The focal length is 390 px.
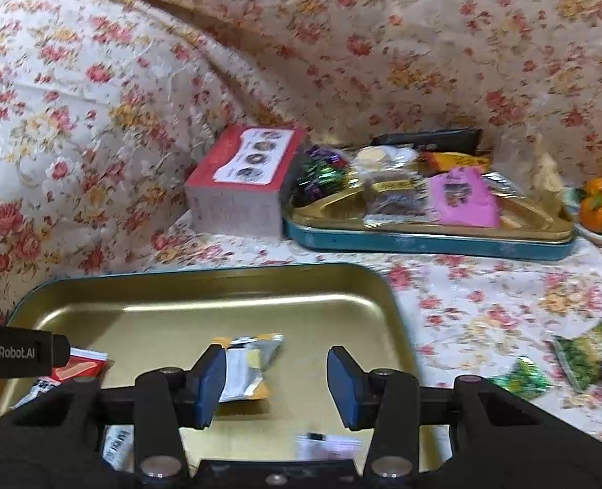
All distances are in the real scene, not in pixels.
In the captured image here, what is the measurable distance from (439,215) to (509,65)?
211 mm

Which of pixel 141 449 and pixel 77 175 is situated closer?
pixel 141 449

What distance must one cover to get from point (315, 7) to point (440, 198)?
0.247 meters

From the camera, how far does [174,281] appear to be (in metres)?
0.308

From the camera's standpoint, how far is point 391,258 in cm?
35.4

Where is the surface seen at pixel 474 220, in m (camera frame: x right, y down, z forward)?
(0.165, -0.023, 0.348)

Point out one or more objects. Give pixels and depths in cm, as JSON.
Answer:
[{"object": "red box", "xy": [243, 181], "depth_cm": 37.7}]

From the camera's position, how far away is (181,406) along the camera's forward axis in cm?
8.9

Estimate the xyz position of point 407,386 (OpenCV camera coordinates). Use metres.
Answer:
(0.025, 0.033, 0.086)

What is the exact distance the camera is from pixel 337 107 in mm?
501

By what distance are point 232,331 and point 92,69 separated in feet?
0.949

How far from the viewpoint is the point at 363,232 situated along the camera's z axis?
35.4 cm

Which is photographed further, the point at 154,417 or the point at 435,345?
the point at 435,345

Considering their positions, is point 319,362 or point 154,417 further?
point 319,362

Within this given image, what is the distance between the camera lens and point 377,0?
14.22 inches

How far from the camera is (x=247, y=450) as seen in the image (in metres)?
0.213

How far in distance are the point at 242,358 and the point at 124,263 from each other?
201mm

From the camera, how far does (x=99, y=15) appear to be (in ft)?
1.177
